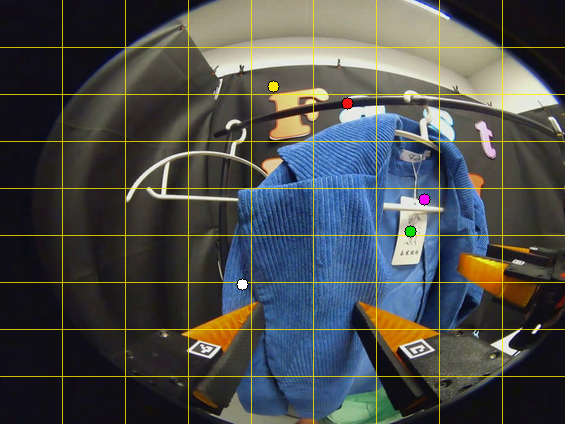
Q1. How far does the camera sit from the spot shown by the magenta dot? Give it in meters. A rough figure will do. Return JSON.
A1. {"result_m": 0.19}

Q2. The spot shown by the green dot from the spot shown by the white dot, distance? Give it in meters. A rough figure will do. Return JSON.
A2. {"result_m": 0.19}

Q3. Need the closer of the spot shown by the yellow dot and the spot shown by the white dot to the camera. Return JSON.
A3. {"result": "spot shown by the white dot"}

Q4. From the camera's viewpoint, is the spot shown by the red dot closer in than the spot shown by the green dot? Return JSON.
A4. {"result": false}

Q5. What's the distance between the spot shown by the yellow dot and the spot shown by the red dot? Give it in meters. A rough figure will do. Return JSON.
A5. {"result_m": 0.86}

